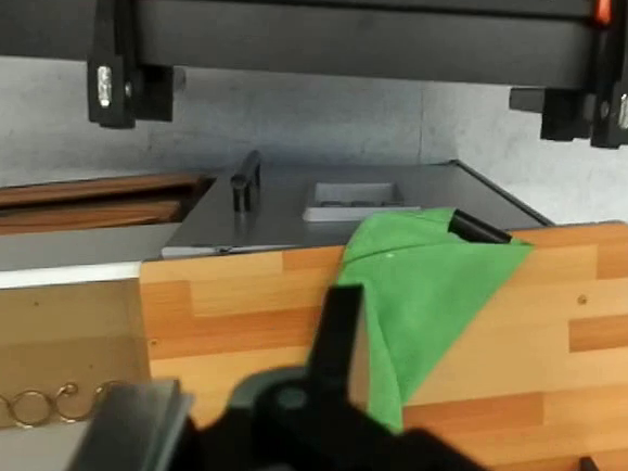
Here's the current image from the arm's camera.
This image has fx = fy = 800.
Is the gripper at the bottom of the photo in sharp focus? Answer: No, the dark gripper parts at the bottom look blurry.
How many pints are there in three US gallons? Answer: There are 24 US pints in three US gallons.
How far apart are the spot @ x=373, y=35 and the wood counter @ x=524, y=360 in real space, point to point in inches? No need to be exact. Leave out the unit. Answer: 12
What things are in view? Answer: There is a green cloth, a light wood panel, a grey surface with a small grey tray, some curled gold-coloured metal, and black gripper parts.
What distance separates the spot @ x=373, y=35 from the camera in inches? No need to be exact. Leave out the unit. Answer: 17
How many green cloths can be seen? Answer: Just one
